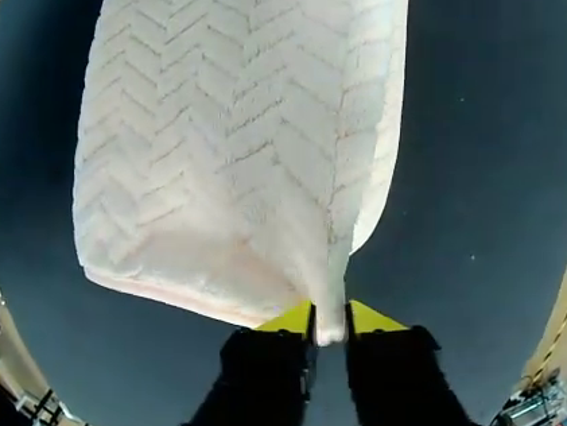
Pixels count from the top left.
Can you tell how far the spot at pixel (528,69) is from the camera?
0.133 metres
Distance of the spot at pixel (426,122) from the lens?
0.154 metres
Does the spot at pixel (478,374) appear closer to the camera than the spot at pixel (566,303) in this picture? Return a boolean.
true
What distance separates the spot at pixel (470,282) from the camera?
0.180 metres
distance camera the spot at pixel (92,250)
0.184 metres
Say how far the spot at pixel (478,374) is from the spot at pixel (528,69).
0.293 metres
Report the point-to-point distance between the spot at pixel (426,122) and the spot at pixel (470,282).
0.128 metres
